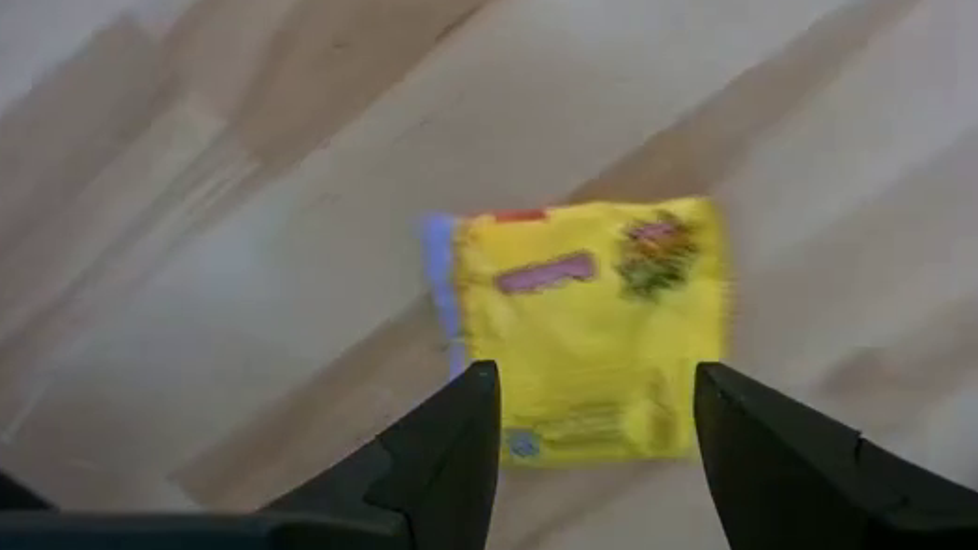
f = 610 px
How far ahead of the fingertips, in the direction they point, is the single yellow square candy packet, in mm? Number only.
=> 47
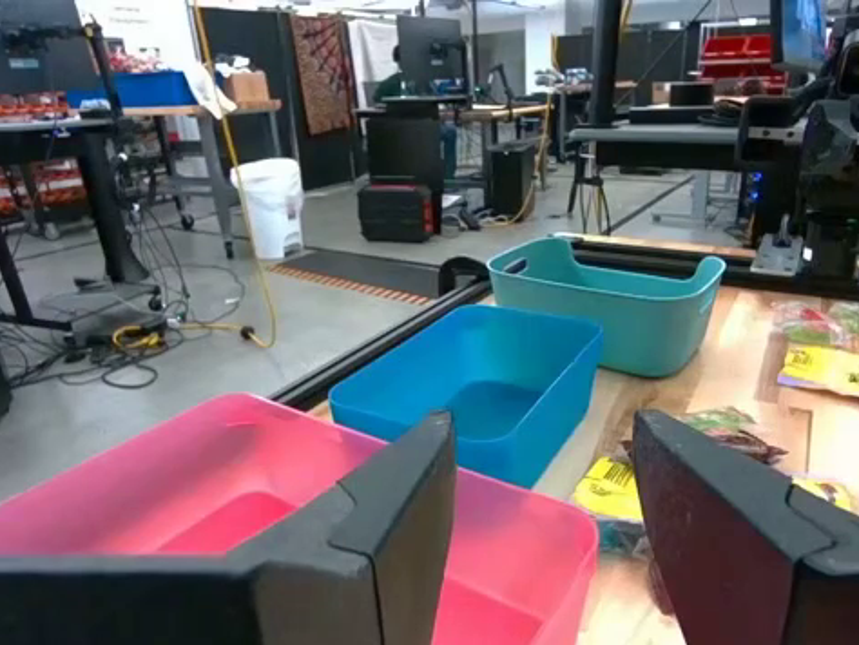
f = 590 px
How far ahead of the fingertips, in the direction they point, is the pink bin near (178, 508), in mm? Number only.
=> 194
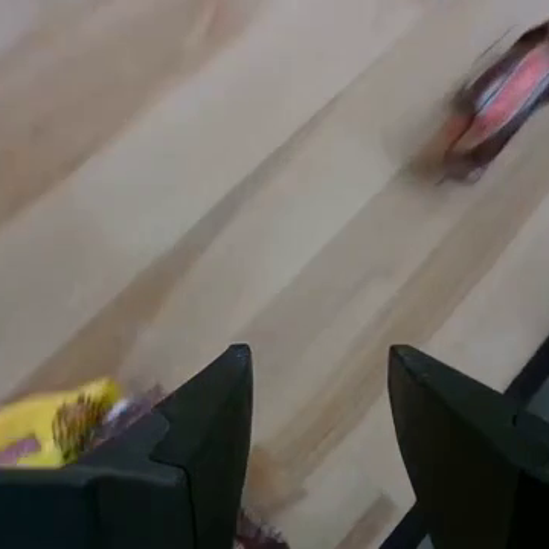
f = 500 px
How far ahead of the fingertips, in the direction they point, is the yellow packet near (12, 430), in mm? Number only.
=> 49
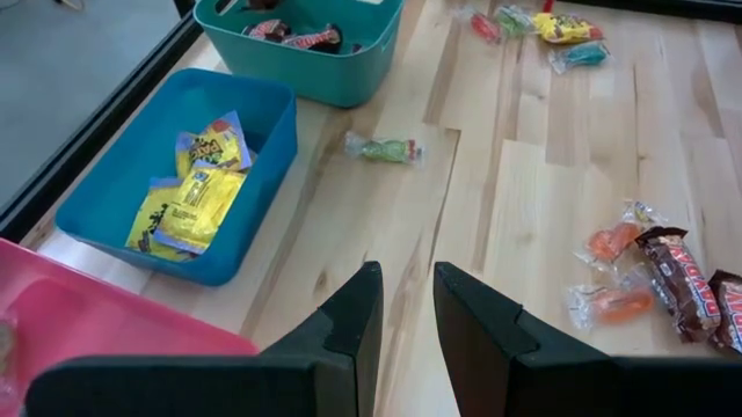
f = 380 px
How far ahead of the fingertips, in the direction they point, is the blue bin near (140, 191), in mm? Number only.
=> 227
